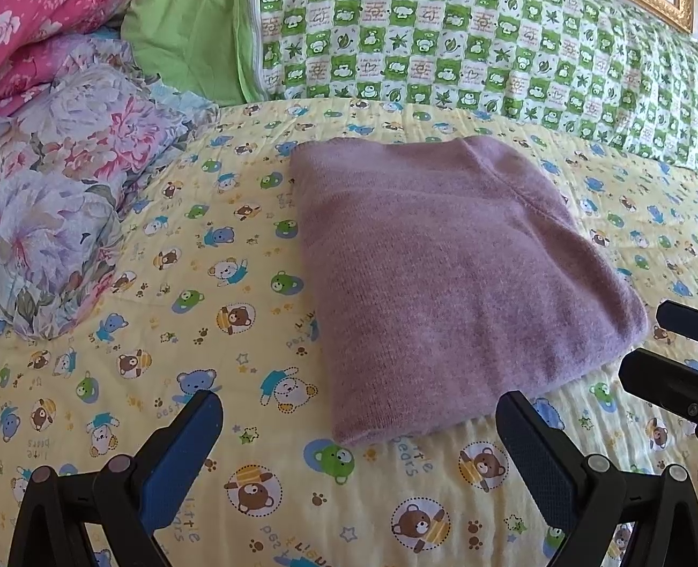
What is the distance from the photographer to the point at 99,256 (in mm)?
295

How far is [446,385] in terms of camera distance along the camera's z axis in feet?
0.51

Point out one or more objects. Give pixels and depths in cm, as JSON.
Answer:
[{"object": "green checked pillow", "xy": [472, 28], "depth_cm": 36.9}, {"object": "purple knit garment", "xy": [451, 275], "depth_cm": 18.7}, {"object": "yellow bear-print bedsheet", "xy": [312, 516], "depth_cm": 14.3}]

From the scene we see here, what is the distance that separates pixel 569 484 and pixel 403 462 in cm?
12.4

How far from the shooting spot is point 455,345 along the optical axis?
17.1 cm

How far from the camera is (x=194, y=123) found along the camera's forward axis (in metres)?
0.47

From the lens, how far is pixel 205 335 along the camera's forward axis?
0.24 meters

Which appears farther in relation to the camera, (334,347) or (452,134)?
(452,134)

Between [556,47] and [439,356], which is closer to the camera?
[439,356]

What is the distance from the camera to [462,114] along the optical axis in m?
0.45

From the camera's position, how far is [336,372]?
16.7 cm

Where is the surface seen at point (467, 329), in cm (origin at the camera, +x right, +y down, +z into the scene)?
(6.6, 2.5, 17.6)

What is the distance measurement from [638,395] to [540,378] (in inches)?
3.34

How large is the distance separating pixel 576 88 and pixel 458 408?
580 mm

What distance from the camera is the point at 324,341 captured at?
0.608ft

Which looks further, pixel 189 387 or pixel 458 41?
pixel 458 41

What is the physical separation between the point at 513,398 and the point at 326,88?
1.719 ft

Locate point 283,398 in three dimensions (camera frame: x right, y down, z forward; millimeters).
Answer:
(-42, 73, 199)
